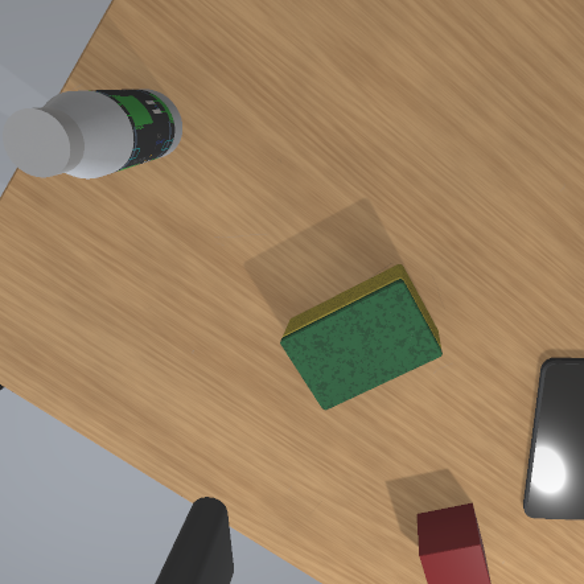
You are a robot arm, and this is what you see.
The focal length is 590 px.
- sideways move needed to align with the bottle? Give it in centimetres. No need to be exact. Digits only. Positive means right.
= -15
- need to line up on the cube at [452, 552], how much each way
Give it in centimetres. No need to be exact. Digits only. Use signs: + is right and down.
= (4, 24)
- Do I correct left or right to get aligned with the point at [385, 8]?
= left
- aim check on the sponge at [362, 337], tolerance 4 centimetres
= no
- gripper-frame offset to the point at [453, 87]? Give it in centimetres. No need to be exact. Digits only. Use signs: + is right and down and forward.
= (3, -9, 30)
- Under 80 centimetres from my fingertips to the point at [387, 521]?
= yes
